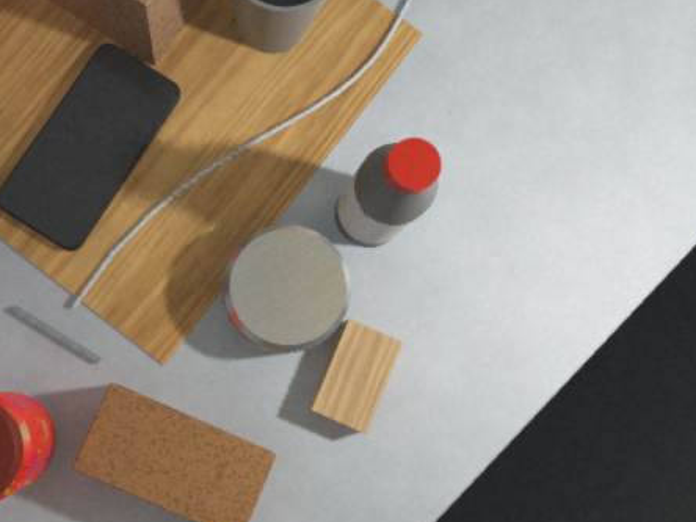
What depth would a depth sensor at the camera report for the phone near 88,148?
53.2 cm.

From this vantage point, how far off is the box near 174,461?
48.2 cm.

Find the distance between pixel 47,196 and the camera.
52.2 cm.

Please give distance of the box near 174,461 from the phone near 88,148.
22.4 cm.

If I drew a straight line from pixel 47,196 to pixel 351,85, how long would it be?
23.3 cm.

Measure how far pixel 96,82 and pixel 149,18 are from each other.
7.8 cm.

